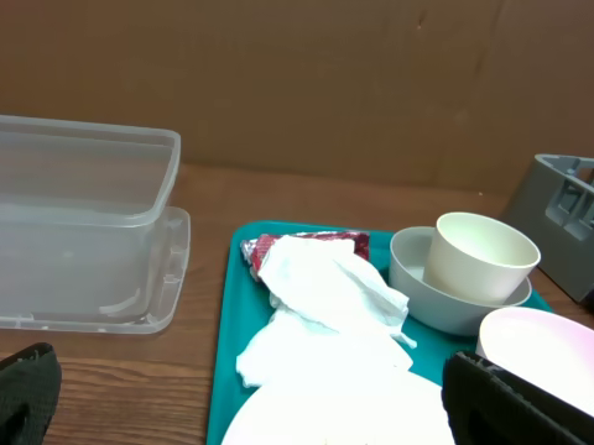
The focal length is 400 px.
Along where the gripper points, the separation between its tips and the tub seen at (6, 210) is 6.3 inches.
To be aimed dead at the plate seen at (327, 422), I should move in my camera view down.
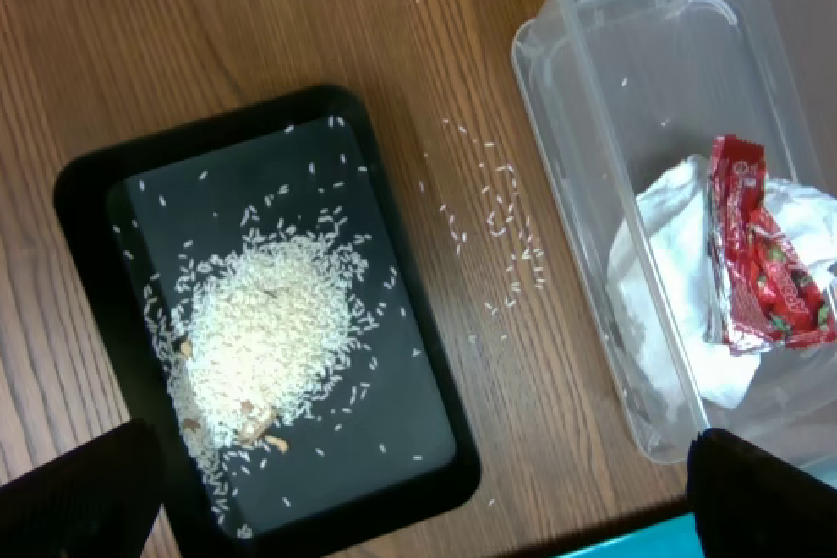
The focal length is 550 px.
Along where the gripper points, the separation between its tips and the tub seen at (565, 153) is 11.7 inches.
